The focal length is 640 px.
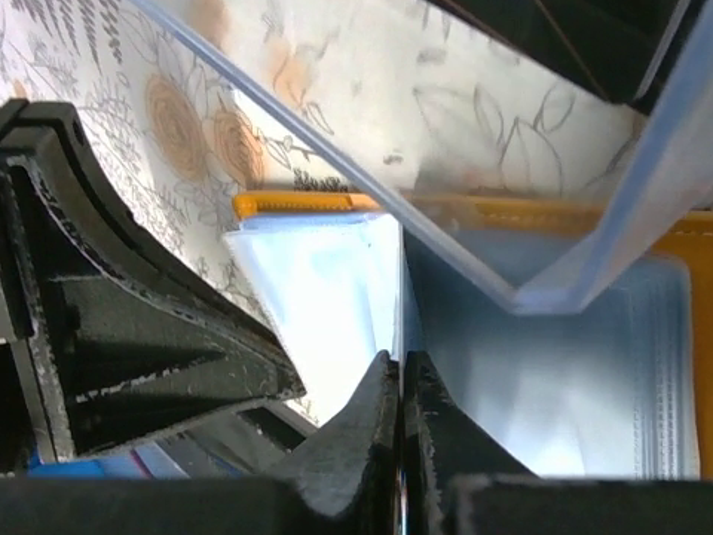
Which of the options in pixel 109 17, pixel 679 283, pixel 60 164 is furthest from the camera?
pixel 109 17

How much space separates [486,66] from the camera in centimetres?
12.5

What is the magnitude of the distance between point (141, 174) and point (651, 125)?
0.755 ft

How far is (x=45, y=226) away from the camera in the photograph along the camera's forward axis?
17.9 centimetres

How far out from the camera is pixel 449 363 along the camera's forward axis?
6.48 inches

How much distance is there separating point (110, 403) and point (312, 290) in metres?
0.078

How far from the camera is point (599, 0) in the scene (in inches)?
4.03

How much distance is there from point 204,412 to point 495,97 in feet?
0.491

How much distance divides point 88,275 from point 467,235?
108 mm

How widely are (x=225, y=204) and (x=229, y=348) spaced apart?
0.053 meters

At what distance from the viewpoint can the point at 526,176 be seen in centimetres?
12.8

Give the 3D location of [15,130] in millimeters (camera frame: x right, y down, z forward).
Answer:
(-89, -36, 176)

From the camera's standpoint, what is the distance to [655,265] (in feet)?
0.375

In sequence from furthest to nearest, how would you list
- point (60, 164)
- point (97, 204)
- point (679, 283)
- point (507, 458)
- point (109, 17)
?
point (109, 17)
point (97, 204)
point (60, 164)
point (679, 283)
point (507, 458)

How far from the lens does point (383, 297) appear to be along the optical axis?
17.7 centimetres

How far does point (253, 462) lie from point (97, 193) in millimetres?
191

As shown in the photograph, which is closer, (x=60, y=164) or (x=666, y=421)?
(x=666, y=421)

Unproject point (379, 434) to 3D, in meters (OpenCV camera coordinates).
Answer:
(0.004, 0.025, 0.095)

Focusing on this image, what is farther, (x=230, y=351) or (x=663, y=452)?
(x=230, y=351)

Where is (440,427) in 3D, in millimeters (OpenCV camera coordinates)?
(13, 24, 97)

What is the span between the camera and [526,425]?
154 millimetres

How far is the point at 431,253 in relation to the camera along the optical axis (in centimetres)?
15.7

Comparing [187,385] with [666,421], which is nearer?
[666,421]
